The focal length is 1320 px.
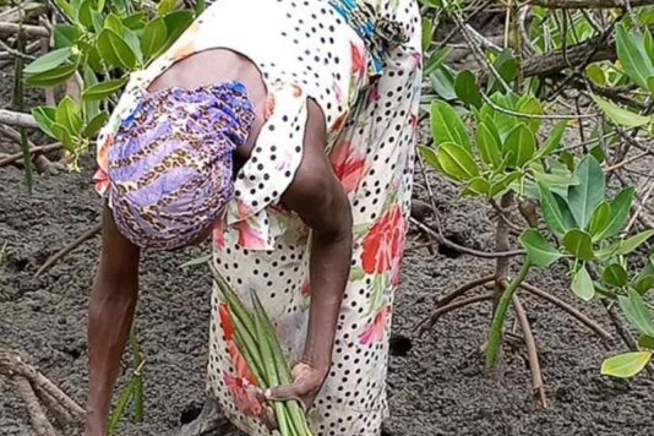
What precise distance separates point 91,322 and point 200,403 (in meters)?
0.77

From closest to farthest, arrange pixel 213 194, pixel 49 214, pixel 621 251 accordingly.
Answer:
pixel 213 194 → pixel 621 251 → pixel 49 214

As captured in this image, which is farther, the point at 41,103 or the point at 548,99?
the point at 41,103

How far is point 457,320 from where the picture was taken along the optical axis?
3017 millimetres

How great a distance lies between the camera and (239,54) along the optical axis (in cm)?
182

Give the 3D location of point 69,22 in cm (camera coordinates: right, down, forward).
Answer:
(-53, -40, 273)

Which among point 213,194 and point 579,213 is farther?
point 579,213

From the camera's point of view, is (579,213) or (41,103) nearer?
(579,213)

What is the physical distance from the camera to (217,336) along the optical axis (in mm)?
2428

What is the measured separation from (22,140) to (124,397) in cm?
94

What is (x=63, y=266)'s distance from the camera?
3.17m

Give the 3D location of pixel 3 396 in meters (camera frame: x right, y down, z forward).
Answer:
(-0.67, 0.37, 2.74)

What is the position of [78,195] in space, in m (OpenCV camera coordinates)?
(-0.64, -0.06, 3.43)

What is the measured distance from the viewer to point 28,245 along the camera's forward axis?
10.7ft

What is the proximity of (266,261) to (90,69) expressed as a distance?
549mm

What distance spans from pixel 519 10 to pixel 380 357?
673mm

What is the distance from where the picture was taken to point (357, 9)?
2018 mm

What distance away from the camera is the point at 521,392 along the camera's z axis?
277 cm

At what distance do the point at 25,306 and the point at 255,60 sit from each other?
1422 mm

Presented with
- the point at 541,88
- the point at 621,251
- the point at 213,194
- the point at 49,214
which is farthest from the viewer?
the point at 49,214

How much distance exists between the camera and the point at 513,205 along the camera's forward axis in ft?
9.60

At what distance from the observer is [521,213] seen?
267cm

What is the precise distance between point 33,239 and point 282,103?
5.35 feet
